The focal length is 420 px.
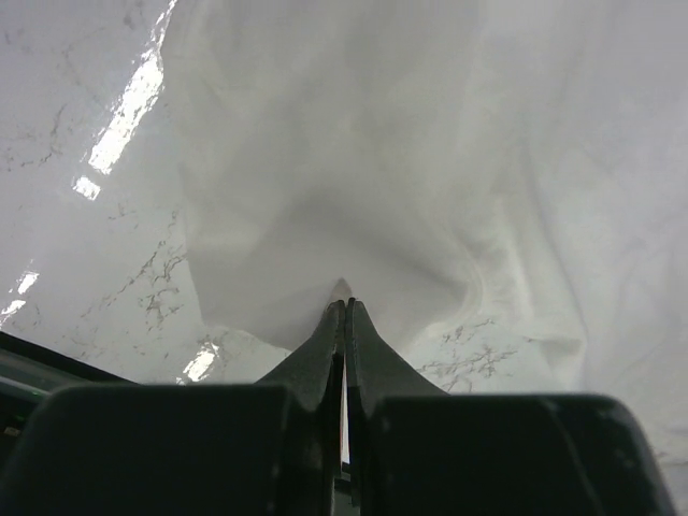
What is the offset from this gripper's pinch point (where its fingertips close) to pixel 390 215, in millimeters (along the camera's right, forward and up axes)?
(24, 83, 43)

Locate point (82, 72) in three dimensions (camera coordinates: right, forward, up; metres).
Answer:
(-0.112, 0.174, 0.078)

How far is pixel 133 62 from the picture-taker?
6.92 inches

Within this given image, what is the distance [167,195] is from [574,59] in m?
0.214

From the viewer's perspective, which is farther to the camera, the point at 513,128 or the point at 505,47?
the point at 513,128

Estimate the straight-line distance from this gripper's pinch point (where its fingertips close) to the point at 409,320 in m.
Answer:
0.128

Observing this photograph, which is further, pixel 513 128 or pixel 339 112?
pixel 513 128

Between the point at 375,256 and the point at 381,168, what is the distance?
0.052m

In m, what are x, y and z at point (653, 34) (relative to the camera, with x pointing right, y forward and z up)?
(0.154, 0.212, 0.115)

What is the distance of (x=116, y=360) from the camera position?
0.243m

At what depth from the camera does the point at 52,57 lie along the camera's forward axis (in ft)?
0.556

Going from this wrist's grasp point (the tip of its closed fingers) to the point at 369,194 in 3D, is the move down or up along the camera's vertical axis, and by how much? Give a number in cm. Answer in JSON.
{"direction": "up", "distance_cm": 5.3}

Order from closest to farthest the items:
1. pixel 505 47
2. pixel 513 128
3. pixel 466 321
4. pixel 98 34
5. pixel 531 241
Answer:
pixel 98 34, pixel 505 47, pixel 513 128, pixel 531 241, pixel 466 321

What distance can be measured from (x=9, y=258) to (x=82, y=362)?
72 mm

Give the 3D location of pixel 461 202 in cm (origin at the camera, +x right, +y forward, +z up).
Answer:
(6.3, 23.7, 3.2)

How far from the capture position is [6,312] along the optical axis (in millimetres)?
217

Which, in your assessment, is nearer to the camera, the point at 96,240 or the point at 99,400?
the point at 99,400

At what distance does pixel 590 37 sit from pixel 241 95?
17.3 centimetres

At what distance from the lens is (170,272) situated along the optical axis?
0.224 meters

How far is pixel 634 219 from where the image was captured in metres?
0.266

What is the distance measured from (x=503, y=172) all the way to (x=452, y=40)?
76 millimetres

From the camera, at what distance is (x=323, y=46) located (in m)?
0.187

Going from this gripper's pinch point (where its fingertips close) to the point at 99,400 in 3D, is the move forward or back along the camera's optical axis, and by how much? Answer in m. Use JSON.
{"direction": "back", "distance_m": 0.116}

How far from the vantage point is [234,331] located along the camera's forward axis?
0.815 ft

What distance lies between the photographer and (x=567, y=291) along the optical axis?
28.4 cm

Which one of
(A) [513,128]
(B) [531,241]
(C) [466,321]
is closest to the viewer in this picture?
(A) [513,128]

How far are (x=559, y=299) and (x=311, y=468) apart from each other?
273 millimetres
